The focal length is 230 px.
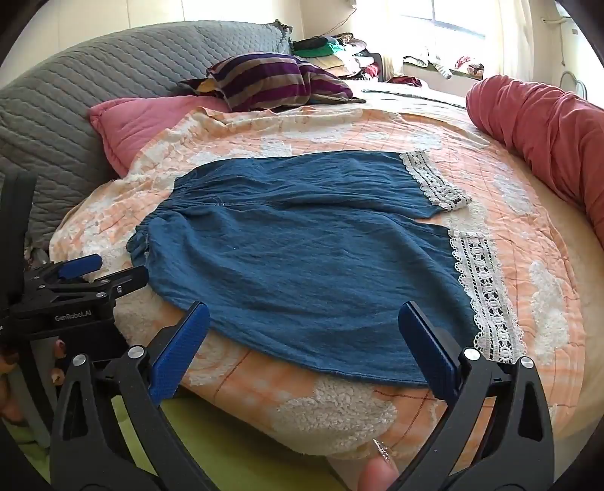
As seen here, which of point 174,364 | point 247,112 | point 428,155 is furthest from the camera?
point 247,112

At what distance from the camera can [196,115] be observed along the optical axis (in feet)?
2.010

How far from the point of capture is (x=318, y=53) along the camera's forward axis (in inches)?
57.12

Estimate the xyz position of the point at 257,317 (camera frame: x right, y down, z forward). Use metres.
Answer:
(-0.038, 0.067, 0.194)

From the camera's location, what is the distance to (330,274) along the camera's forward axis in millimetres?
223

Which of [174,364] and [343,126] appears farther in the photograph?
[343,126]

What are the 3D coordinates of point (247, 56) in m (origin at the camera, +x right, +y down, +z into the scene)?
(-0.200, -0.690, 0.652)

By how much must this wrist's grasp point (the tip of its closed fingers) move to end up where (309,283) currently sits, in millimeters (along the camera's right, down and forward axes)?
(6, 3, 88)

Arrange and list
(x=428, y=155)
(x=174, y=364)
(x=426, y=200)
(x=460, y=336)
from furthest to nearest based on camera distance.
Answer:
(x=428, y=155), (x=426, y=200), (x=460, y=336), (x=174, y=364)

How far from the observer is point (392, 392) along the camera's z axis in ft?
0.460

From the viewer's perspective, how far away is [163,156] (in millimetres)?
535

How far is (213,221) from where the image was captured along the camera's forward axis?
300 mm

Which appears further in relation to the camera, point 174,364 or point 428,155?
point 428,155

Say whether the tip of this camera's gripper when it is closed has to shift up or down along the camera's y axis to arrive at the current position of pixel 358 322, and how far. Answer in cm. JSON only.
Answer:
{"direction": "down", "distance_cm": 3.1}

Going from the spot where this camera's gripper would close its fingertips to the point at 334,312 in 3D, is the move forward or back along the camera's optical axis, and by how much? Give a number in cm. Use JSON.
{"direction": "forward", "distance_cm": 6.1}

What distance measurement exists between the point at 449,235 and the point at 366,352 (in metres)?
0.190

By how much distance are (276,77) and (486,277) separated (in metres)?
0.850

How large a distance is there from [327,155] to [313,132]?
18.2 centimetres

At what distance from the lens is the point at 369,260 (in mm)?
232

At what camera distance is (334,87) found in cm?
80.1

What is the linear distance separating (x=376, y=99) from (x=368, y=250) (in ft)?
3.207

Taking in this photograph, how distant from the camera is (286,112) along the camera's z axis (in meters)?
0.677

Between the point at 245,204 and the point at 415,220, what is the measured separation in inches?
9.43

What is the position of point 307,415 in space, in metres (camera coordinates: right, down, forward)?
(0.005, 0.133, 0.141)

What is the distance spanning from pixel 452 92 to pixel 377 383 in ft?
9.852

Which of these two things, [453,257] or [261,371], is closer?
[261,371]

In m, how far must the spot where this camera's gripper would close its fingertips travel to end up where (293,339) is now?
0.063
